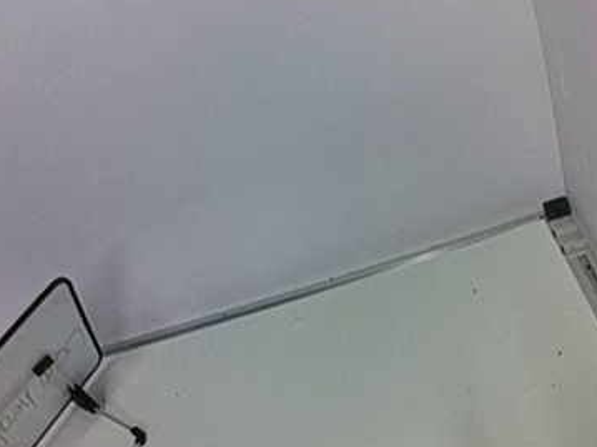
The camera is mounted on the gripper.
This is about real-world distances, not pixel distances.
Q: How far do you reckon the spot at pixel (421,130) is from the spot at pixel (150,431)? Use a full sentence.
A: From the spot at pixel (421,130) to the spot at pixel (150,431) it is 0.46m.
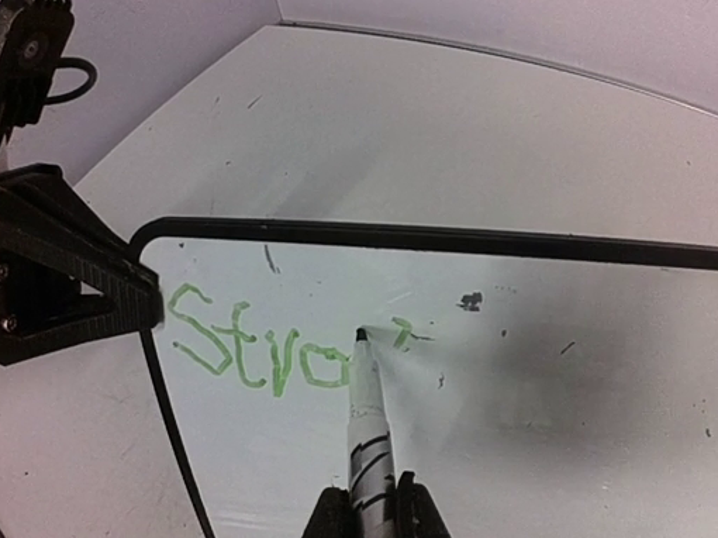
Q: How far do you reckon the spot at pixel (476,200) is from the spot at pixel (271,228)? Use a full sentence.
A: From the spot at pixel (476,200) to the spot at pixel (271,228) it is 0.29m.
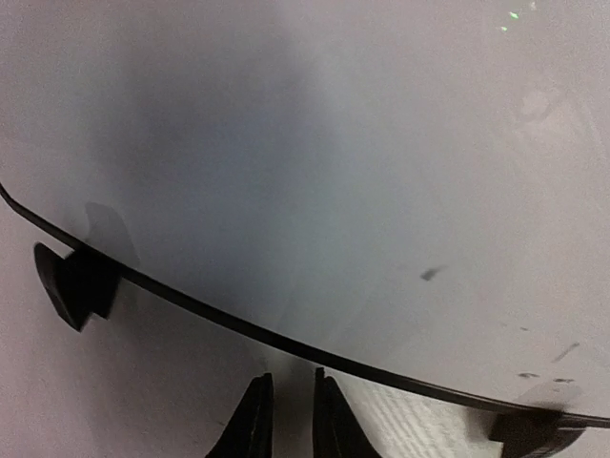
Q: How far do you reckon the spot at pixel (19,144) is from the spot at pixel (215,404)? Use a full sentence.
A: From the spot at pixel (19,144) to the spot at pixel (215,404) it is 0.15m.
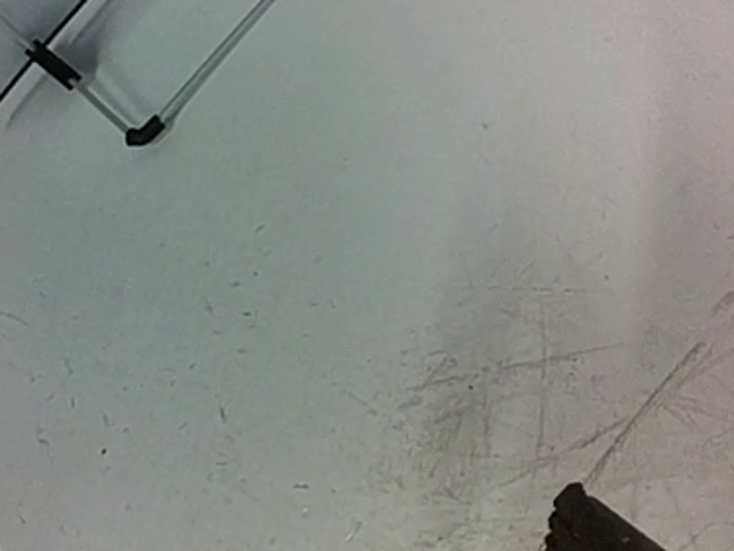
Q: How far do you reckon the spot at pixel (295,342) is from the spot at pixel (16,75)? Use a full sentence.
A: From the spot at pixel (295,342) to the spot at pixel (16,75) it is 0.30m.
